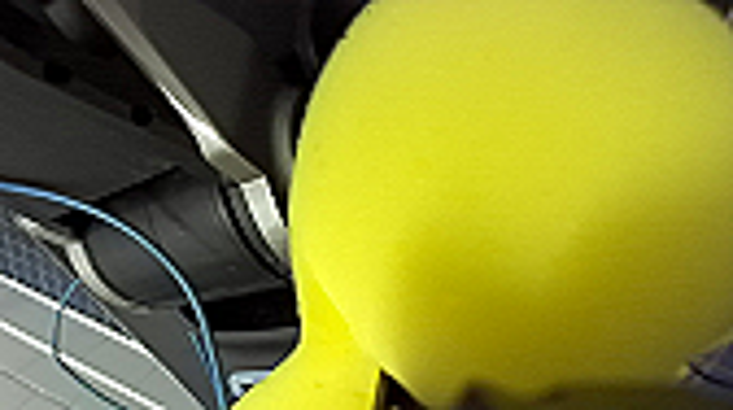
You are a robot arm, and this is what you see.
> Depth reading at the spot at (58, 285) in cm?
approximately 101.8 cm
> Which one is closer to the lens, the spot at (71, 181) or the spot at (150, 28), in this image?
the spot at (150, 28)
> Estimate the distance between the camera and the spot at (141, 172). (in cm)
approximately 17.8 cm
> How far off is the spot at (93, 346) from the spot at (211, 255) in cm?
approximately 100.4 cm
